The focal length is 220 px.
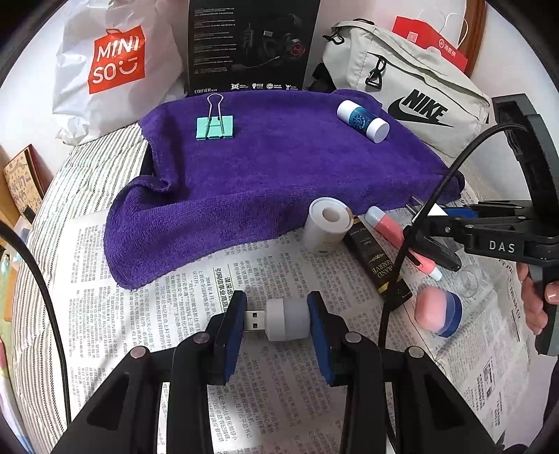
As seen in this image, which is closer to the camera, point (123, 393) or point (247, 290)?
point (123, 393)

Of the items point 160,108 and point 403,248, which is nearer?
point 403,248

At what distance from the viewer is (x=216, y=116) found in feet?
0.68

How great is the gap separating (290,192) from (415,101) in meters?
0.35

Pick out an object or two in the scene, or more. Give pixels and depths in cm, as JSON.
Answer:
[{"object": "pink tube", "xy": [395, 234], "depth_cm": 15.7}, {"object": "black-gold tube", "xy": [376, 262], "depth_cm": 14.1}, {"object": "green binder clip", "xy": [214, 127], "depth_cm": 20.7}, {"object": "white tape roll", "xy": [327, 229], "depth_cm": 12.8}, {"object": "blue-and-white bottle", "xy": [363, 121], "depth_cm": 24.0}, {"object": "white Nike bag", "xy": [412, 94], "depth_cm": 25.0}]

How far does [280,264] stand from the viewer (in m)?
0.14

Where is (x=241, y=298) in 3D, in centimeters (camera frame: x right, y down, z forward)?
(-1.9, 3.0, 11.1)

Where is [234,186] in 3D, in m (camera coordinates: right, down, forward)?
(-0.035, -0.047, 0.173)

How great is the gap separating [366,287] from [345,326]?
63 mm

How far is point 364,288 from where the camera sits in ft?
0.46

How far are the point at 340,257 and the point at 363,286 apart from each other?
0.090 feet

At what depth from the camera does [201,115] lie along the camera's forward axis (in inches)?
8.90

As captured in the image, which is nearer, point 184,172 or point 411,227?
point 411,227

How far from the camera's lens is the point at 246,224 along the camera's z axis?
137mm

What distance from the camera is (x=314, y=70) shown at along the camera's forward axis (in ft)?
1.20

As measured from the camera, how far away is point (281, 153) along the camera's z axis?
0.20 metres

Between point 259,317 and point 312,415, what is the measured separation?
65 mm

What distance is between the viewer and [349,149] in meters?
0.23
